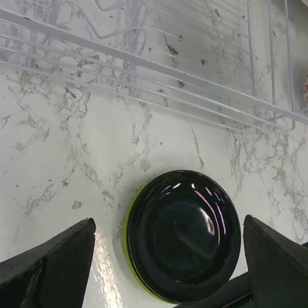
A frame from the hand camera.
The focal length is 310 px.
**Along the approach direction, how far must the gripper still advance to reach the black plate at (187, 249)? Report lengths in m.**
0.092 m

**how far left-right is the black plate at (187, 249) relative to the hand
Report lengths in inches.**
right: 0.8 in

